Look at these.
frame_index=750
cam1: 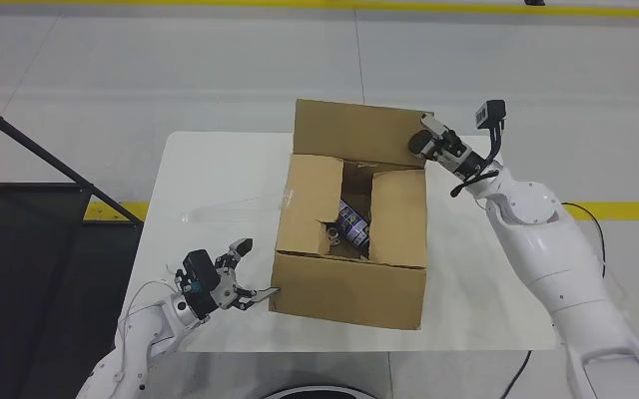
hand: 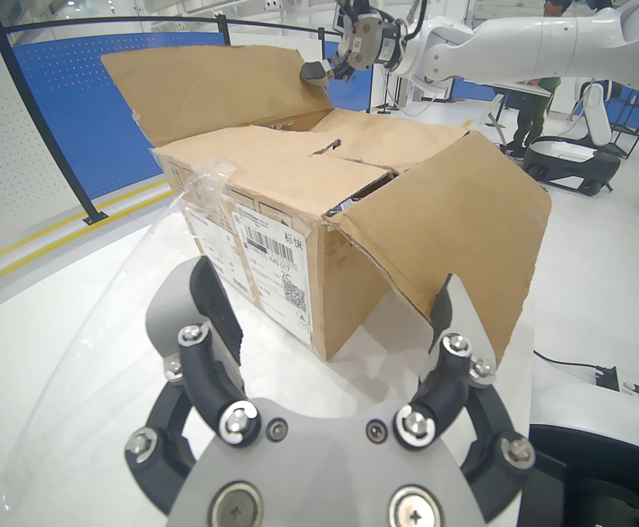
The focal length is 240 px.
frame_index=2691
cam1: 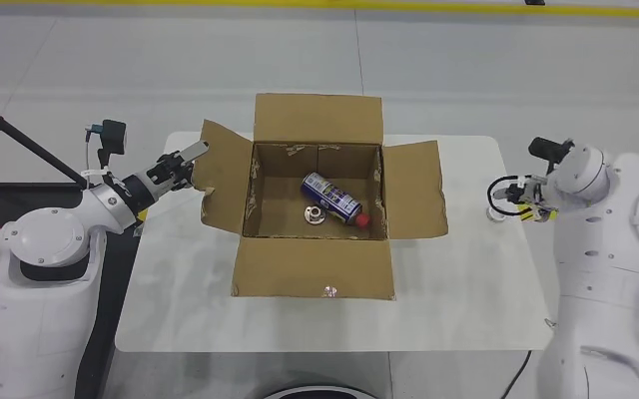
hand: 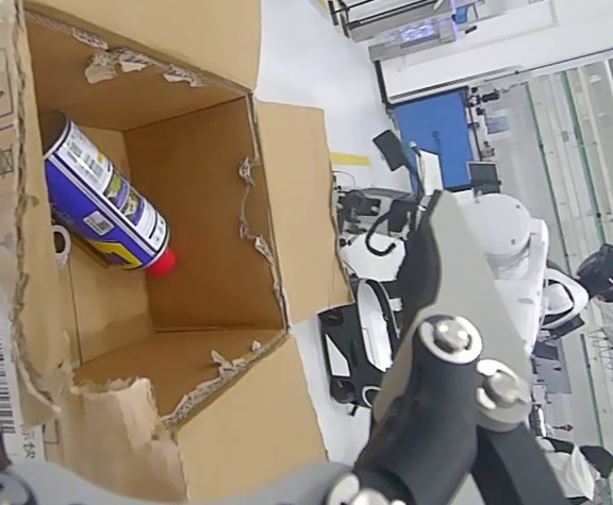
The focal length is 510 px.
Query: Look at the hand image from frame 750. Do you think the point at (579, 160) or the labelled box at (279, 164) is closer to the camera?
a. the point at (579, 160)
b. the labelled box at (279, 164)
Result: b
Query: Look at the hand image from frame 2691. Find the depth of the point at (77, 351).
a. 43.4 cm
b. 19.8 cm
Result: a
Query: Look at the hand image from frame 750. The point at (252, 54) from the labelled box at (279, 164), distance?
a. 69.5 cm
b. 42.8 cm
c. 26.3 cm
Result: c
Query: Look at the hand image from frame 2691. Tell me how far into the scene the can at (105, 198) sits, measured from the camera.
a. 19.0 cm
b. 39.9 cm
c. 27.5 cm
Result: b
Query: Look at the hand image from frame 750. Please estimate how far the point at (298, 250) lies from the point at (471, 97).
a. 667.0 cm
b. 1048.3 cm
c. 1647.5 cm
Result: a
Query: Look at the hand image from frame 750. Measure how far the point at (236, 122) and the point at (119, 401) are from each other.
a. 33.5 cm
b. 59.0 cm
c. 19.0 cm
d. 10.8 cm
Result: a
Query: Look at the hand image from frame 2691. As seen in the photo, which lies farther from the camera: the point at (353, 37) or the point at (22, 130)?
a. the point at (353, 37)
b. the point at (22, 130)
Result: a
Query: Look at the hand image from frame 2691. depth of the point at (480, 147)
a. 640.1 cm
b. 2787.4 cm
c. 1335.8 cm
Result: a
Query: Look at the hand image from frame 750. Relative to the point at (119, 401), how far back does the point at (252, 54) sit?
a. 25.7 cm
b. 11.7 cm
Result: b
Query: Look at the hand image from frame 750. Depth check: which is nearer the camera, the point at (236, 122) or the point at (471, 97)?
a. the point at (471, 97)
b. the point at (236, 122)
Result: b
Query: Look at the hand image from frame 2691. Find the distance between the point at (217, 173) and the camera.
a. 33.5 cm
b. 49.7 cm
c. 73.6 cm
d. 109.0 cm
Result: b
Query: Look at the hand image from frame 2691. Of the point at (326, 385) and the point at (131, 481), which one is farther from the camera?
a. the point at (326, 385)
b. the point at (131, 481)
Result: a
